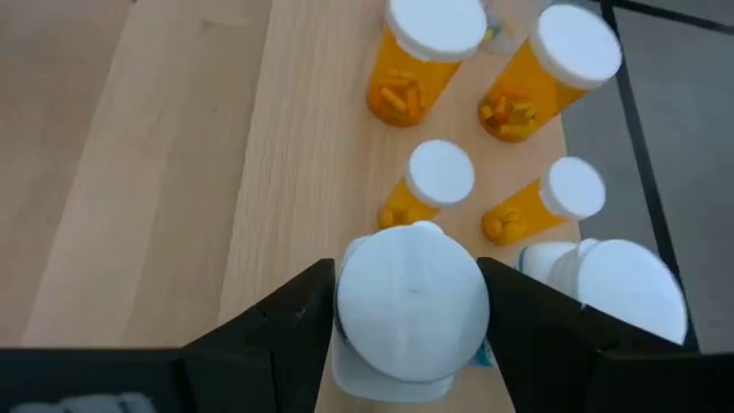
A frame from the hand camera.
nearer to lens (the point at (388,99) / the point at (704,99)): The point at (388,99)
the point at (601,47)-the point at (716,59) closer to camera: The point at (601,47)
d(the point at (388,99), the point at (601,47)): 10.6cm
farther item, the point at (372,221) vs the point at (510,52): The point at (510,52)
